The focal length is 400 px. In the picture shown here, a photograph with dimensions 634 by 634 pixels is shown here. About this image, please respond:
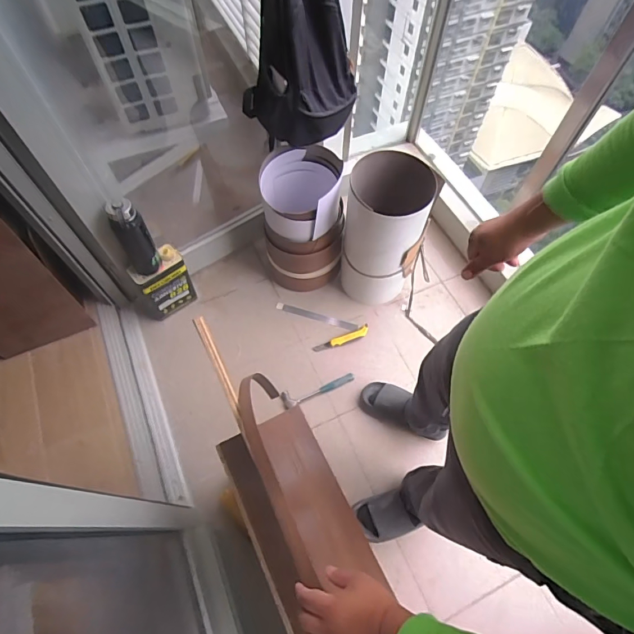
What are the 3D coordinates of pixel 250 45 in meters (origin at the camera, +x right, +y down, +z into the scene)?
(-0.308, -1.255, 1.830)

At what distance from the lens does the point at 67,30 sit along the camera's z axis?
1593 millimetres

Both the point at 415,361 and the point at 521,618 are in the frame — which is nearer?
the point at 521,618

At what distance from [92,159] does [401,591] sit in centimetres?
161.2

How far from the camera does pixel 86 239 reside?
1.14m

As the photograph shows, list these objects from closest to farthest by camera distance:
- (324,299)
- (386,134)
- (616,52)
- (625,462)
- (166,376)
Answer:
(625,462), (616,52), (166,376), (324,299), (386,134)

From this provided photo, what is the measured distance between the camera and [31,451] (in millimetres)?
1218

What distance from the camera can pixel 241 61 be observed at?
1764mm

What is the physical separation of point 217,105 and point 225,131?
0.292 ft

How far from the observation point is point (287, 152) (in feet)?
3.97

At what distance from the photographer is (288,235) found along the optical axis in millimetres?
1247

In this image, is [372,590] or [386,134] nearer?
[372,590]

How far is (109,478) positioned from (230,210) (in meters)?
1.08

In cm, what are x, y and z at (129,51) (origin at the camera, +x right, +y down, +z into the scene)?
(-54.9, -77.8, 116.1)

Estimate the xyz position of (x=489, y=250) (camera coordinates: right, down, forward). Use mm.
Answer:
(252, -97, 581)

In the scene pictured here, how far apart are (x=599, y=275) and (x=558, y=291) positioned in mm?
40

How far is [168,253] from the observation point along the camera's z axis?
1.27 m

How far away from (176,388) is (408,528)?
0.83m

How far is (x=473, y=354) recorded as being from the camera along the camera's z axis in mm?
332

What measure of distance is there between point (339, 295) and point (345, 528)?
0.84 m

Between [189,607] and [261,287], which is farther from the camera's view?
[261,287]

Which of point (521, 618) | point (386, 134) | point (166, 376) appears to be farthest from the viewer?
point (386, 134)

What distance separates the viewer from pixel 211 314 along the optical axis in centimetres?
143.3
